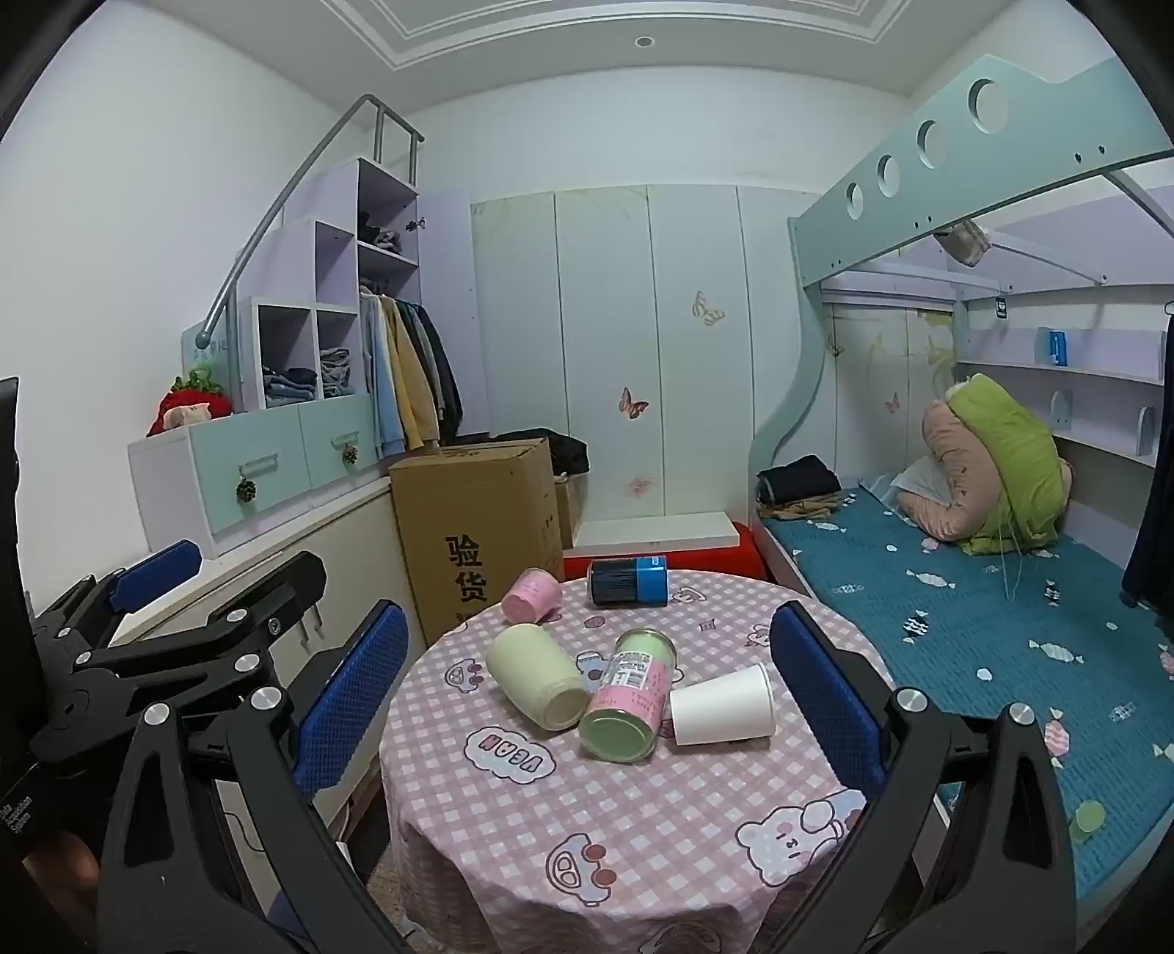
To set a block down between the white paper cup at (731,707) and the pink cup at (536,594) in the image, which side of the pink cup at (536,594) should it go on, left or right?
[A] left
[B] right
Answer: B
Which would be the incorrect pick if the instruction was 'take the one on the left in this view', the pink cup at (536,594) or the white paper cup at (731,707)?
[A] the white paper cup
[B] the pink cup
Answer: A
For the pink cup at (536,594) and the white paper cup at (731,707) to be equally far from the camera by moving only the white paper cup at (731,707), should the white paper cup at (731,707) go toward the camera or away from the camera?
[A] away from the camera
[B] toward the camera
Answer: A
